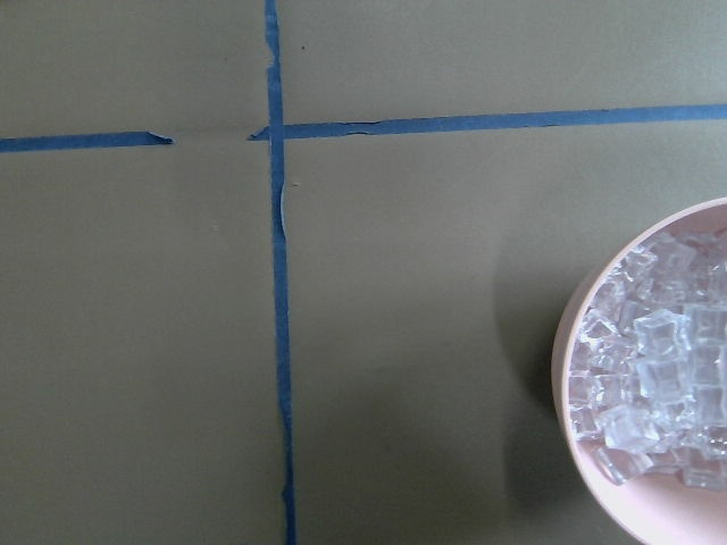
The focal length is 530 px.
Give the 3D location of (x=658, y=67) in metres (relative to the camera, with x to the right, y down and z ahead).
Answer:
(0.204, -0.142, 0.365)

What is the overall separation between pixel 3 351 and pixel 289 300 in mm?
211

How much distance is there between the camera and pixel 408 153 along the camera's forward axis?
14.58 inches

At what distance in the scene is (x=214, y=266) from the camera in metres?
0.376

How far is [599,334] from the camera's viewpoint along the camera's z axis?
32.0cm

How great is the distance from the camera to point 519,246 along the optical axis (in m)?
0.371

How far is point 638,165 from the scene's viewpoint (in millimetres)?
368

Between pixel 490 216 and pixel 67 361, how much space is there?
0.321 metres

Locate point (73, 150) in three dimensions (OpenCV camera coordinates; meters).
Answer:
(-0.208, -0.086, 0.374)

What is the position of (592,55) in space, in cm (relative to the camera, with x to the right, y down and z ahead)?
(15.9, -15.1, 36.6)

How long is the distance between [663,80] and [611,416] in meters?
0.234

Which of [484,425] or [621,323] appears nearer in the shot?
[621,323]

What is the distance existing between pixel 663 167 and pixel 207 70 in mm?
328

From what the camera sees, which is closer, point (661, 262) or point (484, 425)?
point (661, 262)

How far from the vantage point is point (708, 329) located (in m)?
0.318

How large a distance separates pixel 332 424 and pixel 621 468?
0.625 feet

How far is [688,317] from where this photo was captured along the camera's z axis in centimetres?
31.8

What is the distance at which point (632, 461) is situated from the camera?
321mm

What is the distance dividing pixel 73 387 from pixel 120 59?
0.780 feet

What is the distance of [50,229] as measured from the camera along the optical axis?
0.376m
